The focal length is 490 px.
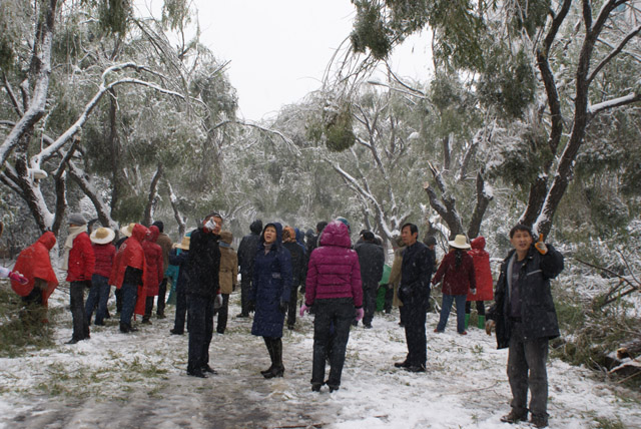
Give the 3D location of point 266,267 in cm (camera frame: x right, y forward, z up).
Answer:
(-57, 519, -56)

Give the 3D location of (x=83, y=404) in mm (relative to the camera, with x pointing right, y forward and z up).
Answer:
(-1970, 4039, -1578)

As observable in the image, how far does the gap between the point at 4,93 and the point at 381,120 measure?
16.1 m

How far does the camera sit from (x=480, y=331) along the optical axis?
8.76m

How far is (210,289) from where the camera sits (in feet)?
17.1

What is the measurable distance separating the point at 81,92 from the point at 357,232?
108ft

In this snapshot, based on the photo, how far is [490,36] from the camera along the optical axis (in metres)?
6.22

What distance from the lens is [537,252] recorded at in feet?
13.3

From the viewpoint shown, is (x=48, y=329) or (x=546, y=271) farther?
(x=48, y=329)

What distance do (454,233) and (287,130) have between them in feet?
49.1

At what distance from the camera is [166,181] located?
2058cm

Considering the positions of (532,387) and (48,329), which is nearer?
(532,387)

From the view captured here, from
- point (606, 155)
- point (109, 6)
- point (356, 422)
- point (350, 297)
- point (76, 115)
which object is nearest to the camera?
point (356, 422)

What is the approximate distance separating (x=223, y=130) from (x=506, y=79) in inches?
488

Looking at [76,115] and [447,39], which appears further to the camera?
[76,115]

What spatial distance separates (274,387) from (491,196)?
9.53 m

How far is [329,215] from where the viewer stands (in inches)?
1177

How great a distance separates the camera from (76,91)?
35.5 feet

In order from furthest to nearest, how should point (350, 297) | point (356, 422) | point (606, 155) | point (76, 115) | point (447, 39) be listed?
point (76, 115)
point (606, 155)
point (447, 39)
point (350, 297)
point (356, 422)

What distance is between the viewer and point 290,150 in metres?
17.8

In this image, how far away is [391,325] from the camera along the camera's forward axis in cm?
905

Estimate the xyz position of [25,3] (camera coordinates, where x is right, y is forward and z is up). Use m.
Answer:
(-4.87, 8.02, 3.48)

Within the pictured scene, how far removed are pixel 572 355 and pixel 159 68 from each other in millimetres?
10557
